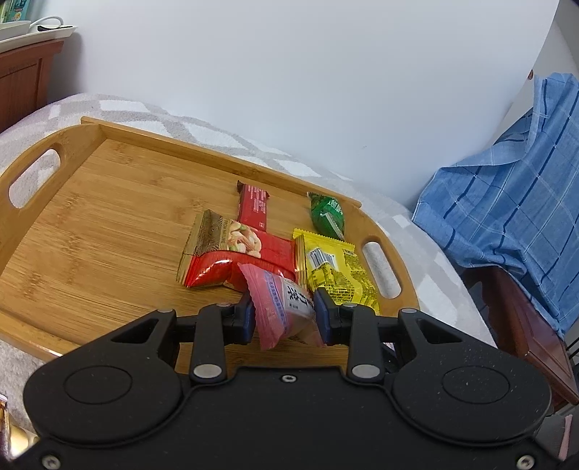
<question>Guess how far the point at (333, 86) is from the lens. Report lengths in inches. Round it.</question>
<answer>19</answer>
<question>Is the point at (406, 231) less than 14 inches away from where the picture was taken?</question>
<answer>No</answer>
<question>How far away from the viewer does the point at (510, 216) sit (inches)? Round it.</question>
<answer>22</answer>
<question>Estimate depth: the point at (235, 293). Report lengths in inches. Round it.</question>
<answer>7</answer>
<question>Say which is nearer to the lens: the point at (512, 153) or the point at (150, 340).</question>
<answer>point at (150, 340)</answer>
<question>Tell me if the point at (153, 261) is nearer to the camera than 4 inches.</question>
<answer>No</answer>
